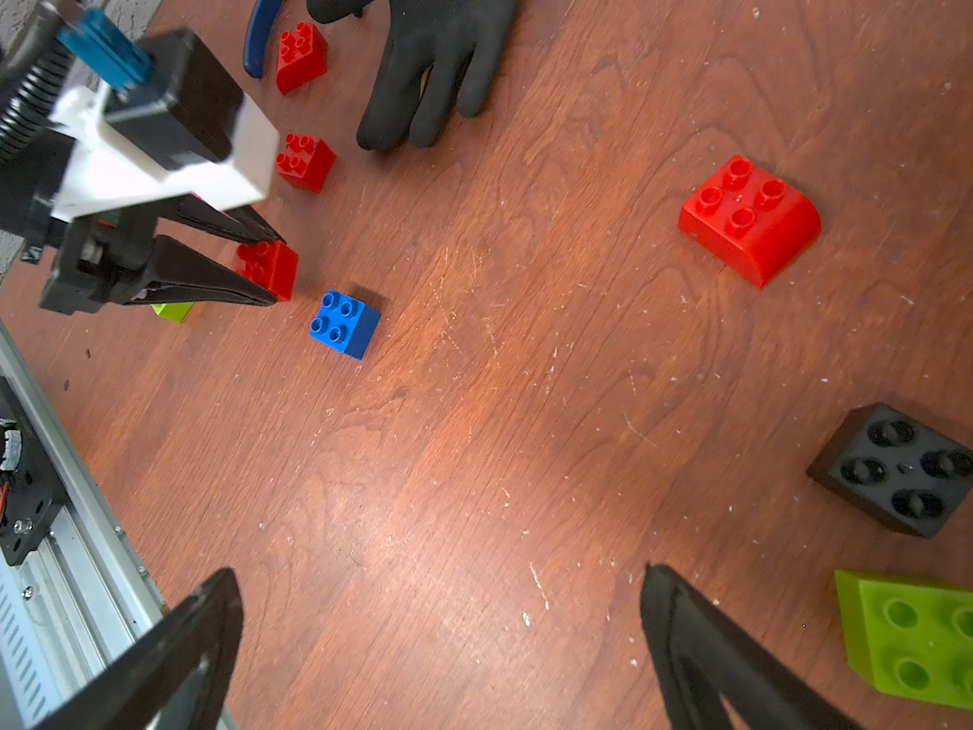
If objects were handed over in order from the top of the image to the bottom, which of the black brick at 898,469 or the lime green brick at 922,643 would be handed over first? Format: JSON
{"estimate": "the black brick"}
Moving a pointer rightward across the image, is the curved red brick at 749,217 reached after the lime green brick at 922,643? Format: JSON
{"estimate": "no"}
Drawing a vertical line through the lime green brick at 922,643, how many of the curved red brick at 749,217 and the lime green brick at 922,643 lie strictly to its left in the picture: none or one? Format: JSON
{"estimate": "one"}
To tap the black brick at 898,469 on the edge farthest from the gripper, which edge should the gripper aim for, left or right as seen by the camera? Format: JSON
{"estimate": "right"}
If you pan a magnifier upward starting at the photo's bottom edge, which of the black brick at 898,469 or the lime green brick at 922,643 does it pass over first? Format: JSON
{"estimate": "the lime green brick"}
